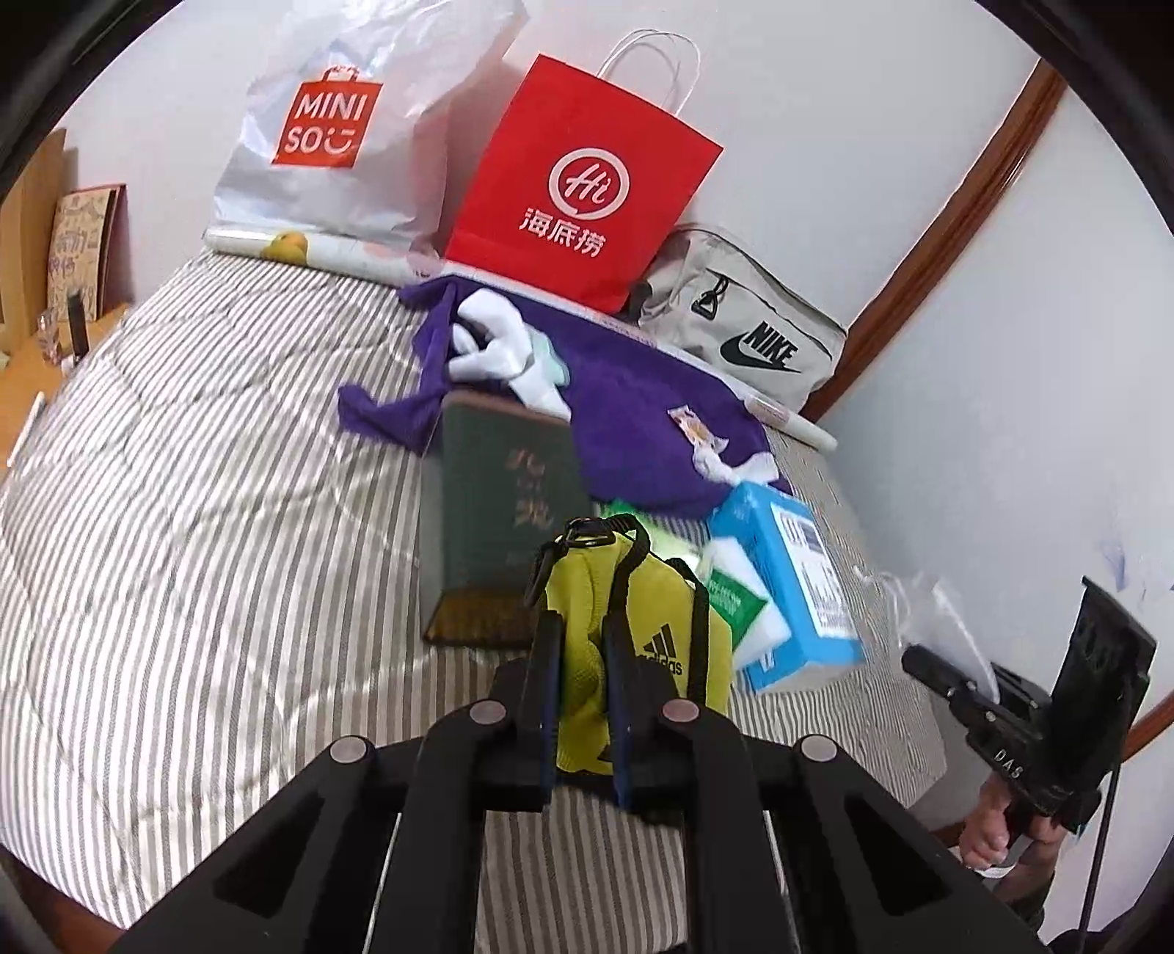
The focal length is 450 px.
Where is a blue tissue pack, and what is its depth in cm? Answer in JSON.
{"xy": [799, 588], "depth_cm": 28.0}
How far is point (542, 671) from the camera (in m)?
0.09
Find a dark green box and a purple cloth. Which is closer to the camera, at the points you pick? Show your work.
Dark green box: at (499, 500), depth ≈ 19.7 cm
Purple cloth: at (645, 412), depth ≈ 42.9 cm
Compare the depths: 19.7 < 42.9
Answer: dark green box
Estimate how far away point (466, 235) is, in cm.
41.7
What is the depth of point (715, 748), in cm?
6.4
